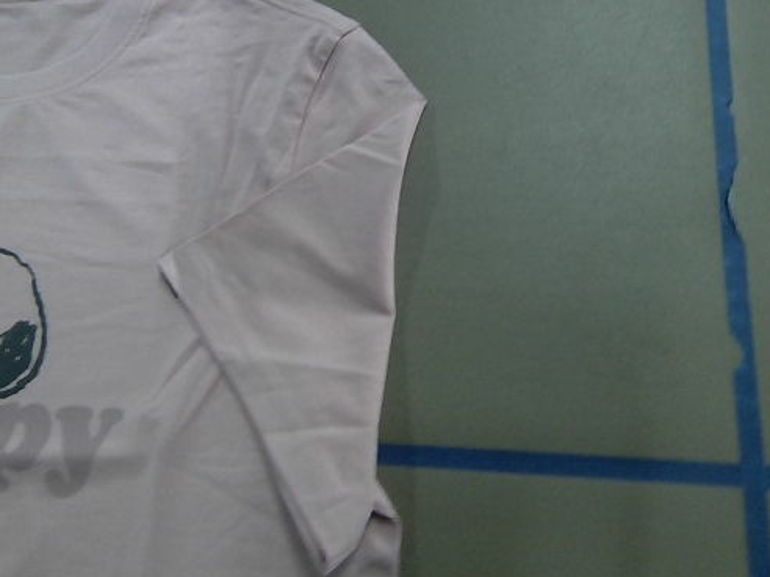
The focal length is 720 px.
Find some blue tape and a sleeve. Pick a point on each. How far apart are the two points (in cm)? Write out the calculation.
Blue tape: at (736, 260), depth: about 33.6 cm
Sleeve: at (284, 288), depth: about 36.3 cm
Gap across the image: about 21.4 cm
Depth gap = 36.3 - 33.6 = 2.7 cm
Total distance = sqrt(gap across the image^2 + depth gap^2) = sqrt(21.4^2 + 2.7^2) = 21.6 cm
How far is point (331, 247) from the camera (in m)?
0.37
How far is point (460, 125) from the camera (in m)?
0.38
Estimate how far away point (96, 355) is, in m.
0.37
